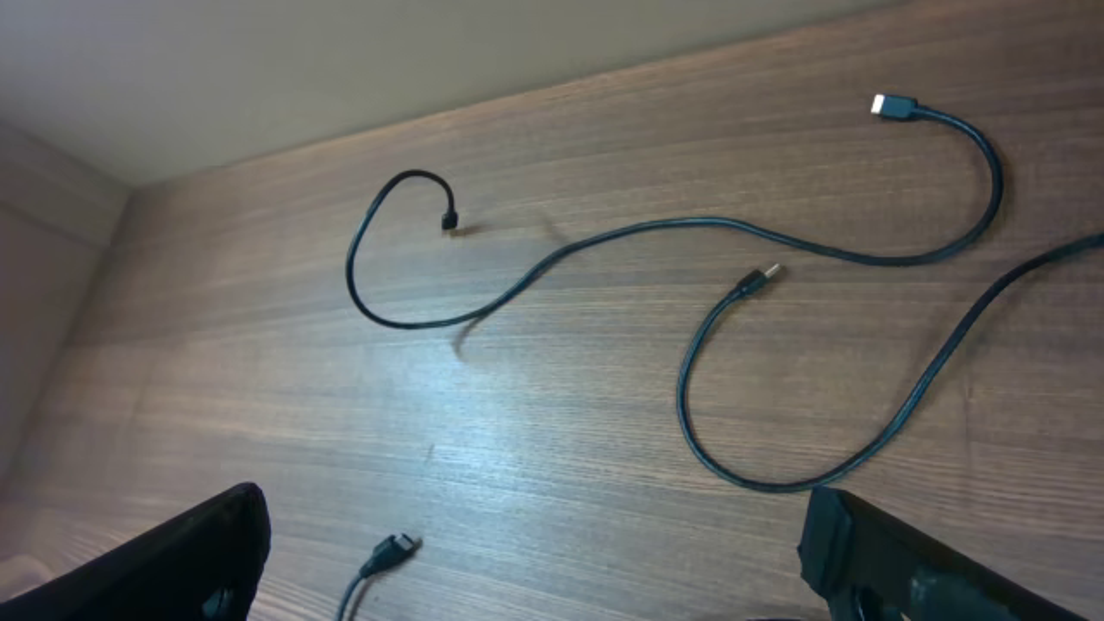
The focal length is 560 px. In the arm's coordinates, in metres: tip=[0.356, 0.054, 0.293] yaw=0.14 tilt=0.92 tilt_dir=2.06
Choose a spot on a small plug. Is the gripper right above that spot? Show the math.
Small plug: pixel (397, 549)
Spot straight below the gripper: (744, 544)
Error right in the image: about -0.265 m
Error up in the image: about -0.006 m
Image right, in the arm's axes = (cos(yaw), sin(yaw)) = (cos(0.14), sin(0.14)) = (0.990, 0.140)
Image up, in the arm's axes = (-sin(yaw), cos(yaw)) = (-0.140, 0.990)
Move = error right * image right + error up * image up = -0.265 * (0.990, 0.140) + (-0.006) * (-0.140, 0.990) = (-0.262, -0.043) m
Target = tip + move = (0.356, 0.054) + (-0.262, -0.043) = (0.094, 0.011) m
Distance to move = sqrt((-0.262)^2 + (-0.043)^2) = 0.266 m
Lined up (within 0.02 m)? 0.266 >= 0.02, so no
